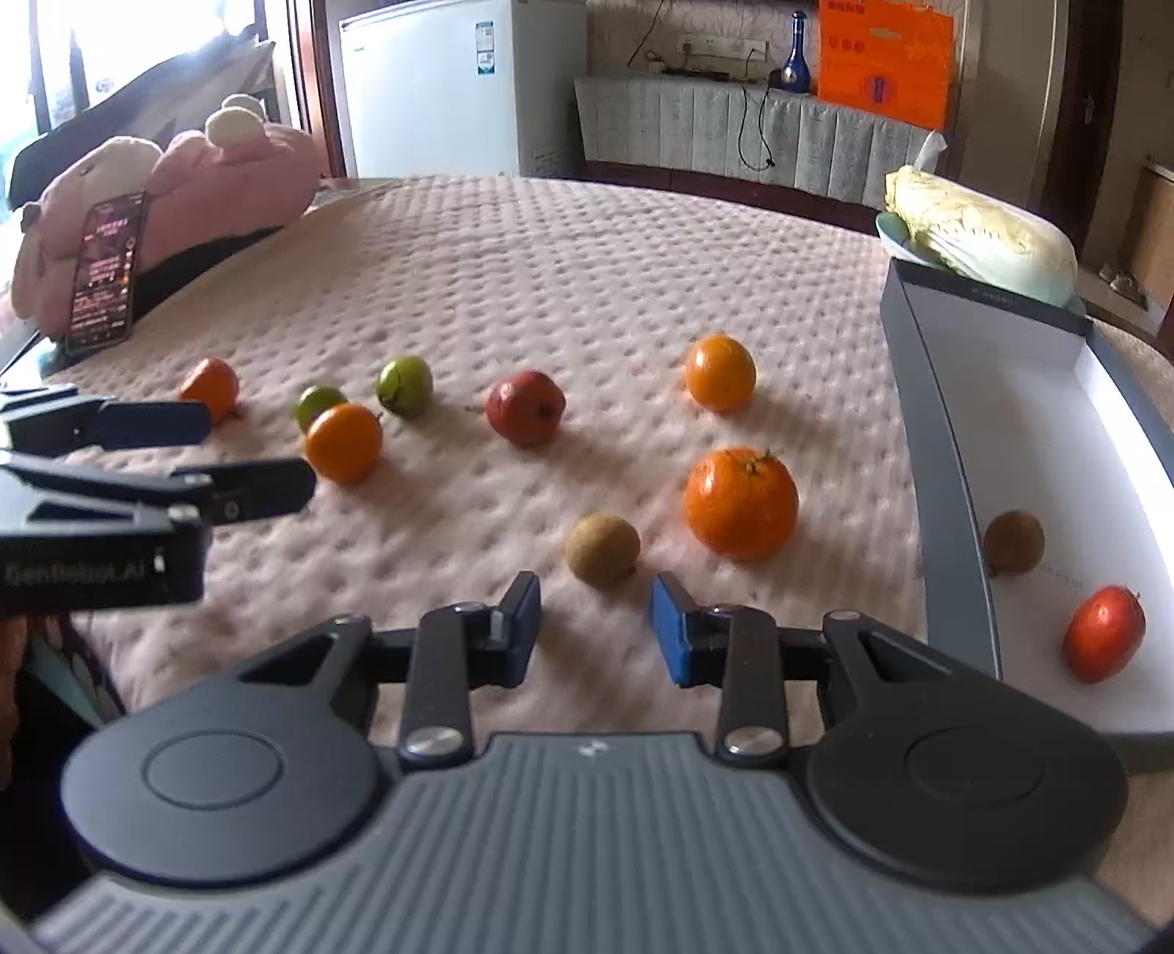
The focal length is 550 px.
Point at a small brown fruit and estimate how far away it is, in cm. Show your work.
Location: (602, 549)
Edge pixels: (589, 587), (614, 514)
Apparent span = sqrt((614 - 589)**2 + (587 - 514)**2) = 77 px
True span ~ 2.5 cm
Distance = focal length * true span / apparent span = 550 * 2.5 / 77 = 17.9 cm
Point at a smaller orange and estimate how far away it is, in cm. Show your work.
Location: (720, 373)
Edge pixels: (708, 410), (732, 338)
Apparent span = sqrt((732 - 708)**2 + (410 - 338)**2) = 76 px
True span ~ 3.5 cm
Distance = focal length * true span / apparent span = 550 * 3.5 / 76 = 25.3 cm
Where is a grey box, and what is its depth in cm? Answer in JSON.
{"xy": [947, 484], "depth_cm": 16.6}
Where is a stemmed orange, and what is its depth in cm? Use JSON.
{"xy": [741, 503], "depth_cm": 17.1}
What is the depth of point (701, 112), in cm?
149.2
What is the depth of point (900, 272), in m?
0.300
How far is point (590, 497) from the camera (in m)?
0.210
